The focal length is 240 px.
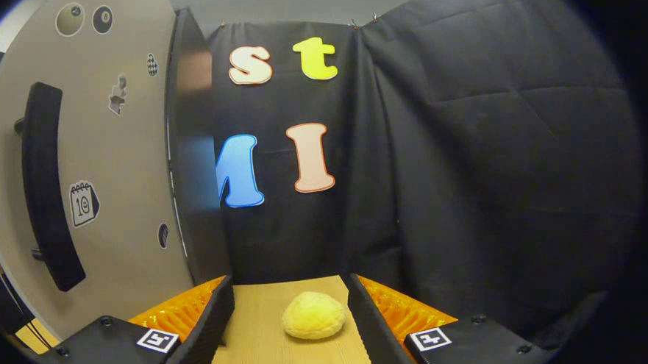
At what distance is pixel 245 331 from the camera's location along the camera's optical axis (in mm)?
465

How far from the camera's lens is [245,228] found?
2.569 feet

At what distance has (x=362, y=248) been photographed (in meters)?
0.893

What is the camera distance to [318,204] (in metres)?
0.865

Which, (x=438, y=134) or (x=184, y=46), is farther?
(x=438, y=134)

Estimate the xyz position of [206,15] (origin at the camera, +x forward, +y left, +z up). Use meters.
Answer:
(0.783, 0.549, 0.976)

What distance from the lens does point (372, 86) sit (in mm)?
914

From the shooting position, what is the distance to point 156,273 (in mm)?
214

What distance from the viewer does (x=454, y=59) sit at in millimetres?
620

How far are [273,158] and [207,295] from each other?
0.745 meters

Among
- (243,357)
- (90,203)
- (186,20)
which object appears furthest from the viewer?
(243,357)

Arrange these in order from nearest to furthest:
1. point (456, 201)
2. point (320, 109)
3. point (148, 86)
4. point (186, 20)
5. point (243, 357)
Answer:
1. point (148, 86)
2. point (186, 20)
3. point (243, 357)
4. point (456, 201)
5. point (320, 109)

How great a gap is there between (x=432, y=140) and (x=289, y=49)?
2.385 ft

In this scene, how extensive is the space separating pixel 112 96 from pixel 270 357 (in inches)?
23.56

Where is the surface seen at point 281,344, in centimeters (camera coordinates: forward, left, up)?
(42.3, 8.3, -43.8)

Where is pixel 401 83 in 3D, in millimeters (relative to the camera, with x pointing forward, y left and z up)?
(803, -315, 427)

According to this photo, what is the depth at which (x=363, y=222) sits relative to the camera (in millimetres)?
892

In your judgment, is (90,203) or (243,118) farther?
(243,118)

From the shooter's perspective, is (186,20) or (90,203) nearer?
(90,203)

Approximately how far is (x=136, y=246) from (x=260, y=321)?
0.484 meters

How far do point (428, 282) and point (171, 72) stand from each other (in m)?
1.044

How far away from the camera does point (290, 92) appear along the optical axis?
0.856 m

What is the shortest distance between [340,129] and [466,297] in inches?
34.82
